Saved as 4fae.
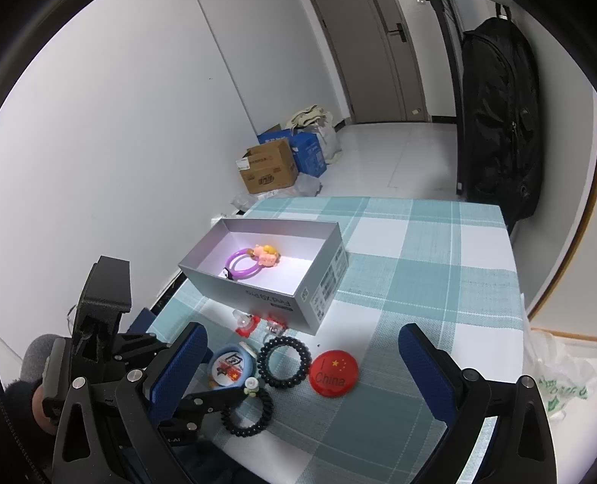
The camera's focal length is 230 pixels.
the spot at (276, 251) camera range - 31 cm.
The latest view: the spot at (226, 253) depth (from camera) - 34 cm.
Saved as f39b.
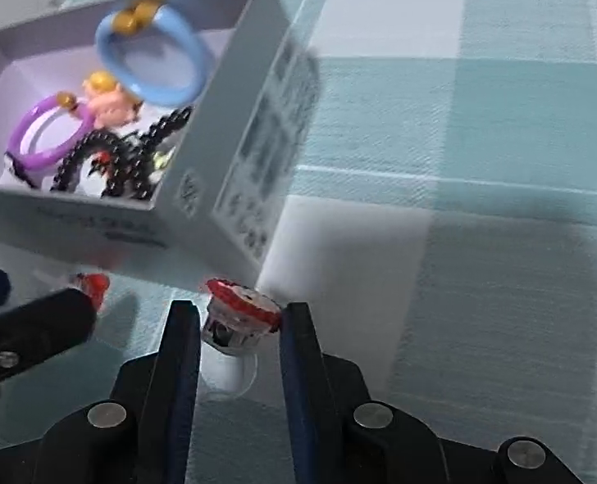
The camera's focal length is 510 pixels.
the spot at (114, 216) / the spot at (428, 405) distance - 10 cm.
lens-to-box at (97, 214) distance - 13 cm.
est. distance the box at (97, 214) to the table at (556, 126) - 15 cm.
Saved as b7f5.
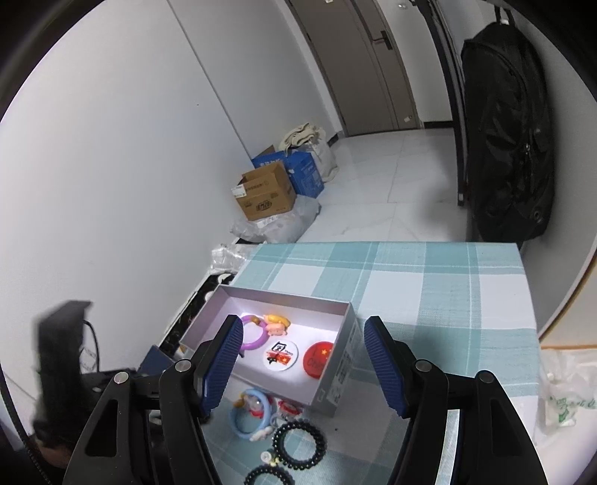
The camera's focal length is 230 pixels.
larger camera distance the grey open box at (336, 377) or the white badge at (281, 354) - The white badge.
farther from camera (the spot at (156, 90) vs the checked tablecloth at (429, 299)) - The spot at (156, 90).
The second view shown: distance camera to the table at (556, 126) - 16 cm.
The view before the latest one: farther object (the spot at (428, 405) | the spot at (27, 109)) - The spot at (27, 109).
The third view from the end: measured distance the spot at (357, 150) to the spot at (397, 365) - 177 cm.
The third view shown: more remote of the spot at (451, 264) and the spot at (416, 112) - The spot at (416, 112).
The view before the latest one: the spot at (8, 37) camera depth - 22 cm.
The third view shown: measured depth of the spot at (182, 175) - 93 cm.
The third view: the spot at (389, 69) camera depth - 151 cm.
